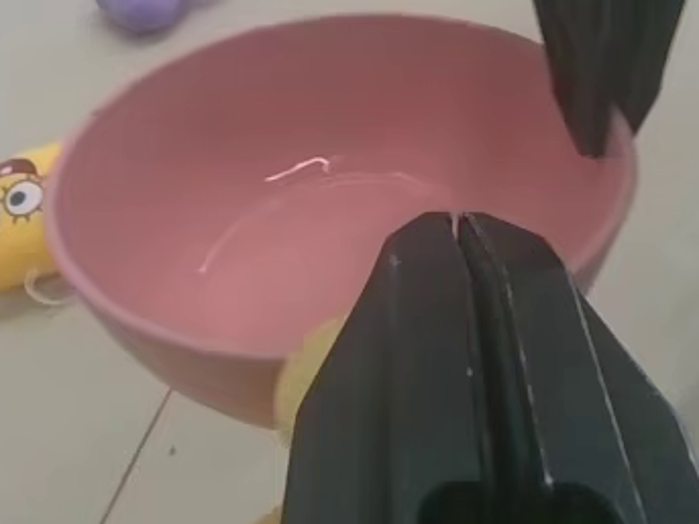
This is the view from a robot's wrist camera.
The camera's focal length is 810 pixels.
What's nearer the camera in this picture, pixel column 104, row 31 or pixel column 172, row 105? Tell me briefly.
Pixel column 172, row 105, by the look of it.
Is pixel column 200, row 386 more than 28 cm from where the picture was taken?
no
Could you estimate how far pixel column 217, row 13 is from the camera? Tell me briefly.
65.5 cm from the camera.
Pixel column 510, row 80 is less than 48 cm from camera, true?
yes
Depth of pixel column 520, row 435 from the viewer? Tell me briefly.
Looks like 6.1 cm.
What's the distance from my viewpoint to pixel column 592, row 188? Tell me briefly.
Pixel column 592, row 188 sits about 18.6 cm away.
